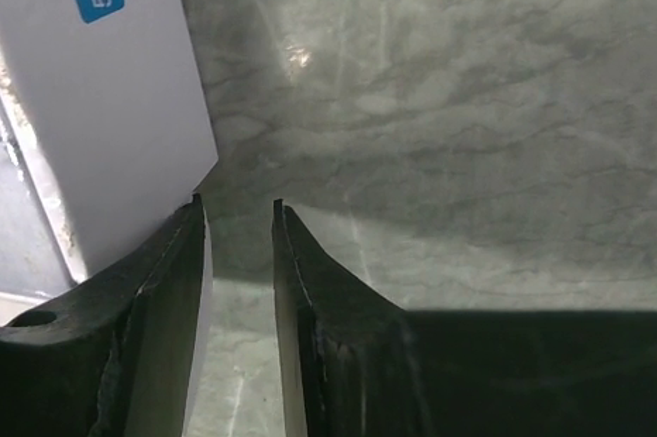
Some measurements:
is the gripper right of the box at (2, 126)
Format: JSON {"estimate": true}
